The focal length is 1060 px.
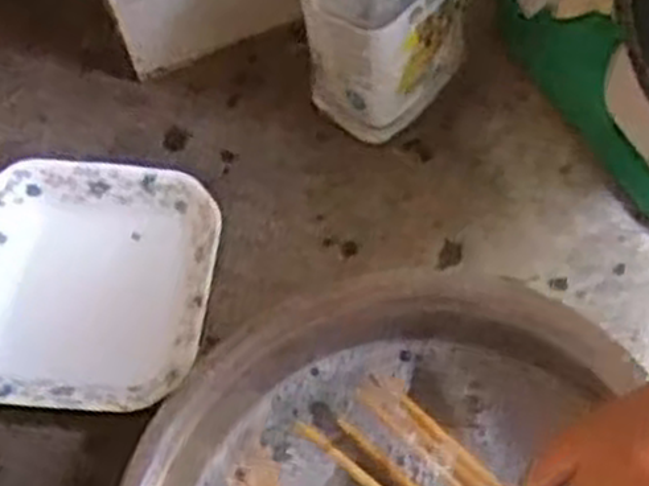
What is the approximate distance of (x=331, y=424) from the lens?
0.678 meters

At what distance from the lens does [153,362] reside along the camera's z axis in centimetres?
75.8

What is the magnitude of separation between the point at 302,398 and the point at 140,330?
14.8 centimetres

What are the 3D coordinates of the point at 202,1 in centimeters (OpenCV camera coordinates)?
(-8.8, -17.5, 76.8)

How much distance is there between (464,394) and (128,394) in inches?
8.73

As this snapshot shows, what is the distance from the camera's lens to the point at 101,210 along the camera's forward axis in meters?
0.773

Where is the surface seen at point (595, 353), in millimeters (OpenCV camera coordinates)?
(163, 66, 626)

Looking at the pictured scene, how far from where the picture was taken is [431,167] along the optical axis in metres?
0.800

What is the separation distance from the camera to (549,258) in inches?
30.12

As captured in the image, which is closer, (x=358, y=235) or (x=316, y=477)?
(x=316, y=477)

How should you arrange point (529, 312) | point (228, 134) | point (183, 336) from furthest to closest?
point (228, 134), point (183, 336), point (529, 312)

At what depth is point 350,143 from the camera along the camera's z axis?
0.803 meters

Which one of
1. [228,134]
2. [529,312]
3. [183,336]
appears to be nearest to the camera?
[529,312]

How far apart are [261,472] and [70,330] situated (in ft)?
0.640

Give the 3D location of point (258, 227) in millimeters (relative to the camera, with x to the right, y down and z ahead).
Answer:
(-48, -12, 781)

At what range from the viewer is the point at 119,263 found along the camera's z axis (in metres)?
0.775

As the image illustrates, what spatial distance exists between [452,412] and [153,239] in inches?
9.80

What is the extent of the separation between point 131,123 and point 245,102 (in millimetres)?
87

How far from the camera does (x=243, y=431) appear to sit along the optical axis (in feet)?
2.213

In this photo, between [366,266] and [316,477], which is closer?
[316,477]

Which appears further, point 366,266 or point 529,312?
point 366,266

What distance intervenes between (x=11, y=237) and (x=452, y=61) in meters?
0.345

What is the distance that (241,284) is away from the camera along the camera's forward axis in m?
0.777
